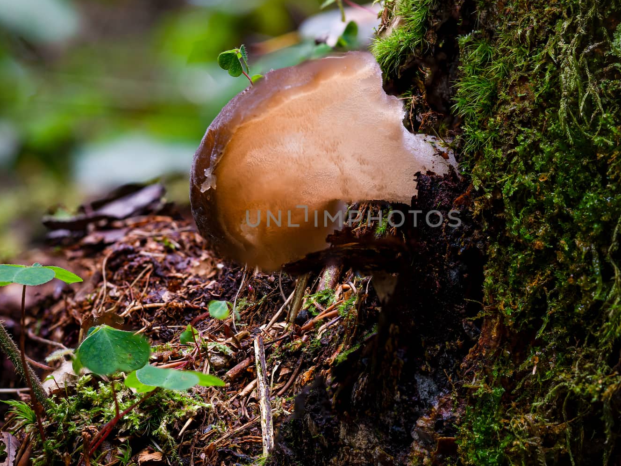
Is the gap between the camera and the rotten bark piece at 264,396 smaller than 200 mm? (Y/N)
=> Y
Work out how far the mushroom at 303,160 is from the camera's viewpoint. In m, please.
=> ~0.123 m
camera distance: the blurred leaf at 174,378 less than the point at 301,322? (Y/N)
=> Y
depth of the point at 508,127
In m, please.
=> ~0.105 m
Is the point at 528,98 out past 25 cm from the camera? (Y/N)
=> N
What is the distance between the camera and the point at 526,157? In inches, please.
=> ~4.0 in
